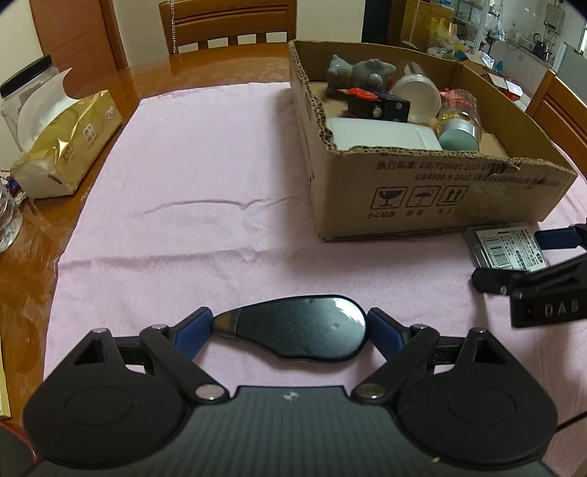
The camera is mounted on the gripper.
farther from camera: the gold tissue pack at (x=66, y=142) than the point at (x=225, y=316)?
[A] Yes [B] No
A
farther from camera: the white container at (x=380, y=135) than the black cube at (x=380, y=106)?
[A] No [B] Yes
A
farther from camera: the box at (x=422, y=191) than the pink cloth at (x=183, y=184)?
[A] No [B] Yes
A
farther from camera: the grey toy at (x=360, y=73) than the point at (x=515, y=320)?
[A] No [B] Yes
B
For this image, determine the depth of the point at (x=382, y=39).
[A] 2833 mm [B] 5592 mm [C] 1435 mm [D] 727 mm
A
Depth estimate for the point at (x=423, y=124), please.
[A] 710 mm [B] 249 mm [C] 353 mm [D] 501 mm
B
